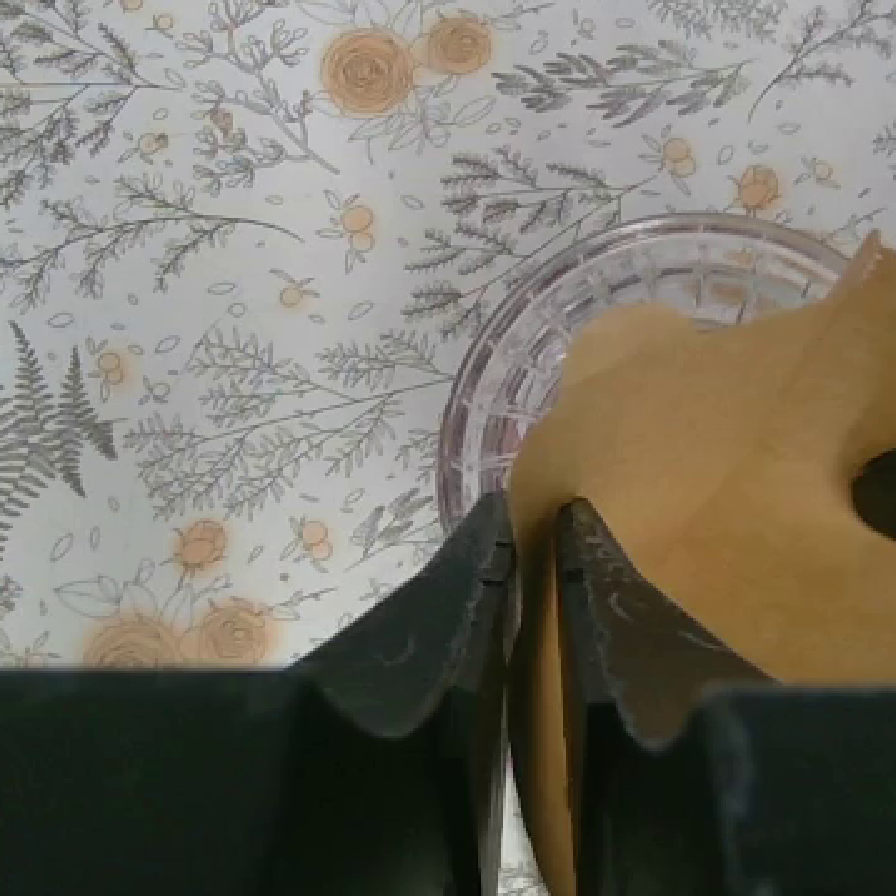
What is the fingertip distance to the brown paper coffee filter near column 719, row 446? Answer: 0.030 meters from the fingertips.
